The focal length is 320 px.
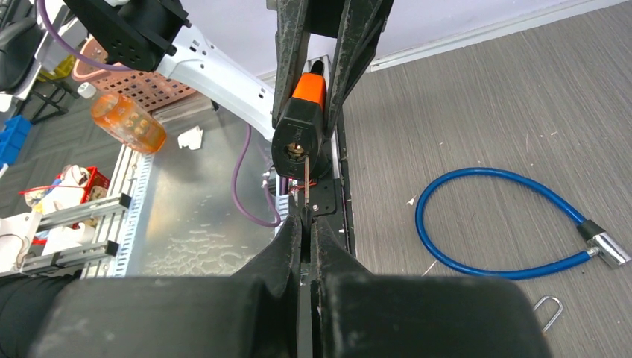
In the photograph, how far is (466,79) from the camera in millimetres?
607

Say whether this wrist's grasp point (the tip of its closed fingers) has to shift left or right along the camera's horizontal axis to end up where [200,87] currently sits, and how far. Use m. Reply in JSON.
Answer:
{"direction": "left", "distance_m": 0.145}

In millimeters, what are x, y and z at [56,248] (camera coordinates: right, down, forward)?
(-610, 156, 760)

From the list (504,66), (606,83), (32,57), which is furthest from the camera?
(504,66)

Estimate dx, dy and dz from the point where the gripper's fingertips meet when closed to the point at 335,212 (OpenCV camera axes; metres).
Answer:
(0.044, 0.034, 0.413)

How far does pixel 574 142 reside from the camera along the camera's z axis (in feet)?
1.598

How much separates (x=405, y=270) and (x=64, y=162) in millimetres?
2777

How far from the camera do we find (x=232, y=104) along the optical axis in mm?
448

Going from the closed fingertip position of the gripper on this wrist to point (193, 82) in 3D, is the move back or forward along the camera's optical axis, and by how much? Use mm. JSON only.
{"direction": "forward", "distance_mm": 270}

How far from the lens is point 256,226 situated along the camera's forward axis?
0.605 meters

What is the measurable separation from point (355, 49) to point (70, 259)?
2.622 feet

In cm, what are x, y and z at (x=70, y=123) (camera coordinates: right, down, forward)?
(-200.7, -49.5, 264.8)

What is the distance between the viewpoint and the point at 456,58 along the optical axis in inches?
25.09

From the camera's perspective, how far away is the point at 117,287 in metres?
0.034

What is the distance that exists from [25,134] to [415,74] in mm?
3530

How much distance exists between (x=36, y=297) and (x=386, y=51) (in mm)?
943

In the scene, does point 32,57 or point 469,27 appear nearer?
point 32,57

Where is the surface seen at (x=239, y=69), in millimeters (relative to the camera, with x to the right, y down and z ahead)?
(-98, -154, 436)

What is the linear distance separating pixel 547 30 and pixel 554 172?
0.306 metres

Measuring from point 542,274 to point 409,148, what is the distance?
0.895 feet

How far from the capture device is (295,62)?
0.542 ft

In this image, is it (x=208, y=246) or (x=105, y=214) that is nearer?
(x=208, y=246)

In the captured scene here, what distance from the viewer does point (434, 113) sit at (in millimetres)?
595

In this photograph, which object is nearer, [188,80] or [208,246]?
[188,80]

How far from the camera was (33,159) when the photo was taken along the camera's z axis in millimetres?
2569

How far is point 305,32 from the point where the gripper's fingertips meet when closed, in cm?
9.9

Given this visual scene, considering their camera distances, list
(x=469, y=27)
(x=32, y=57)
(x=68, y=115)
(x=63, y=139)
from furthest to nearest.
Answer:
(x=68, y=115), (x=63, y=139), (x=469, y=27), (x=32, y=57)
